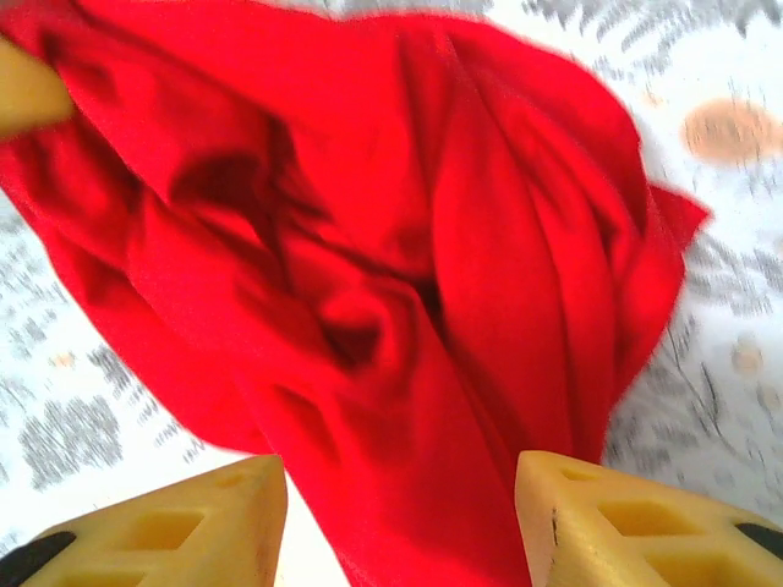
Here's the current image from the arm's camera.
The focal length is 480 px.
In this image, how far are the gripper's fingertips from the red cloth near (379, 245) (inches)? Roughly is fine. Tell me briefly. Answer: 5in in a straight line.
